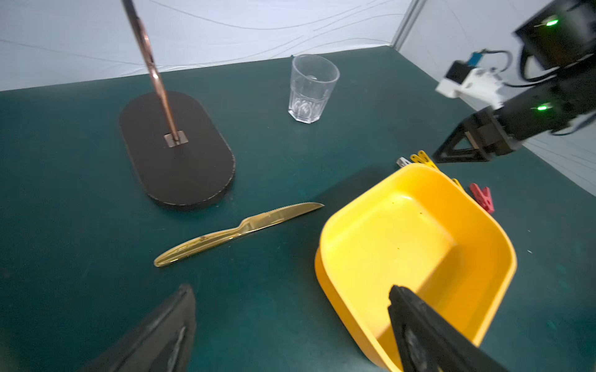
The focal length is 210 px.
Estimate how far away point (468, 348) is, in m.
0.064
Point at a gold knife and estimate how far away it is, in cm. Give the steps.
Position in the image: (255, 222)
Edges: (154, 261), (311, 202)
Apparent span = √((311 − 154)² + (261 − 202)²) = 168 px
Real span ≈ 19.9 cm
Depth = focal length × real span / apparent span = 210 × 19.9 / 168 = 24.9 cm
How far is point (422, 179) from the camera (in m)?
0.317
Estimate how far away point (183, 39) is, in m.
0.389
